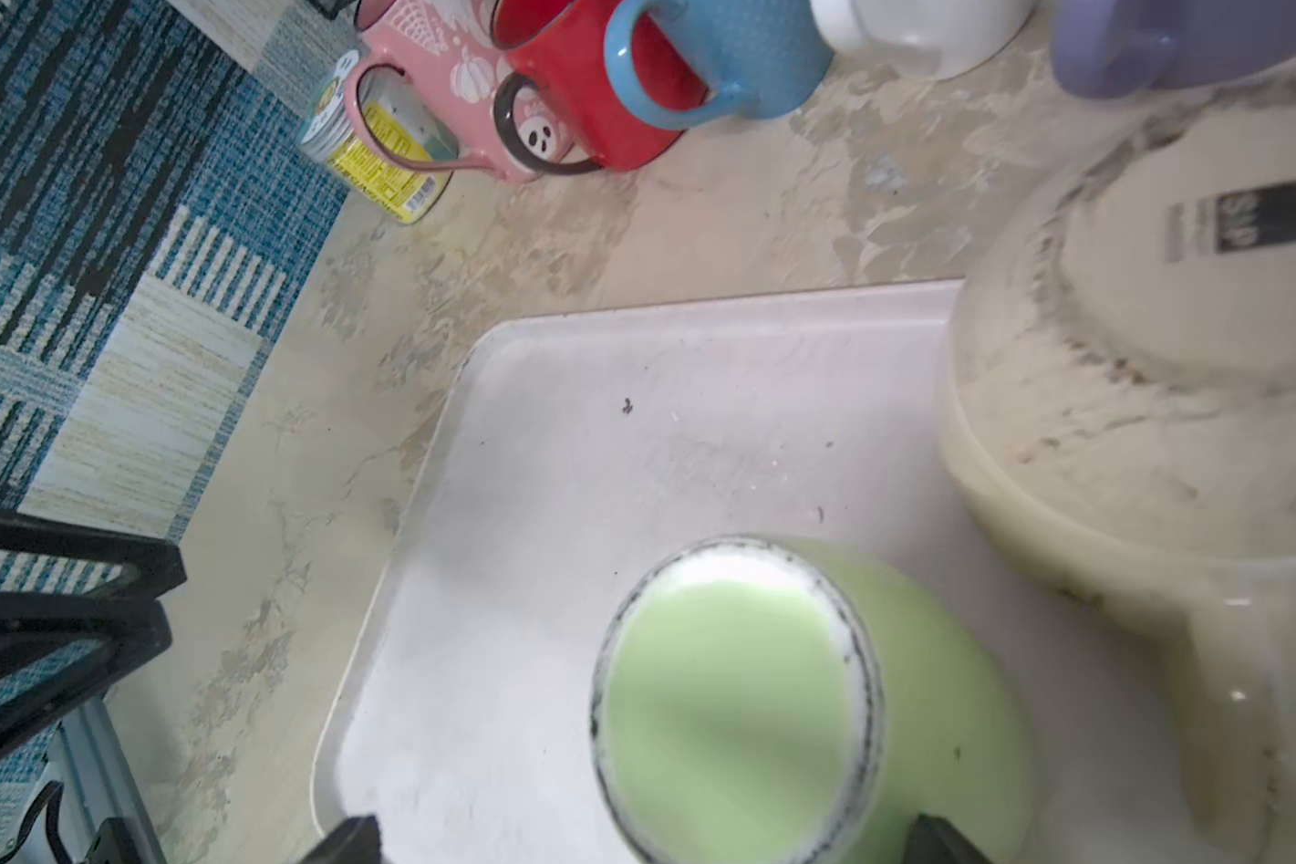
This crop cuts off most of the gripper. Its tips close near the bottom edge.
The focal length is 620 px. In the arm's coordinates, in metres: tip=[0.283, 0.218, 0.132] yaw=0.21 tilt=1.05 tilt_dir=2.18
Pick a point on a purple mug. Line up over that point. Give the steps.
Purple mug: at (1149, 27)
Where the gripper would land: (662, 858)
Gap right in the image ≈ 0.128 m
Gap up in the image ≈ 0.204 m
Image right, in the arm's axes = (cos(yaw), sin(yaw)) = (cos(0.21), sin(0.21)) = (0.978, 0.208)
Image up, in the arm's axes = (-sin(yaw), cos(yaw)) = (-0.208, 0.978)
Move = gap right × image right + gap up × image up = 0.128 × (0.978, 0.208) + 0.204 × (-0.208, 0.978) = (0.083, 0.226) m
Target = tip + move = (0.283, 0.218) + (0.083, 0.226) = (0.366, 0.444) m
Length of the move = √(0.083² + 0.226²) = 0.241 m
Lined up already (within 0.02 m)? 0.241 ≥ 0.02, so no
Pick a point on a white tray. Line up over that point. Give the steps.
White tray: at (645, 431)
Where the gripper would land: (662, 858)
Gap right in the image ≈ -0.070 m
Gap up in the image ≈ 0.156 m
Image right, in the arm's axes = (cos(yaw), sin(yaw)) = (cos(0.21), sin(0.21)) = (0.978, 0.208)
Image up, in the arm's axes = (-sin(yaw), cos(yaw)) = (-0.208, 0.978)
Move = gap right × image right + gap up × image up = -0.070 × (0.978, 0.208) + 0.156 × (-0.208, 0.978) = (-0.101, 0.138) m
Target = tip + move = (0.283, 0.218) + (-0.101, 0.138) = (0.182, 0.356) m
Length of the move = √((-0.101)² + 0.138²) = 0.171 m
Lined up already (within 0.02 m)? 0.171 ≥ 0.02, so no
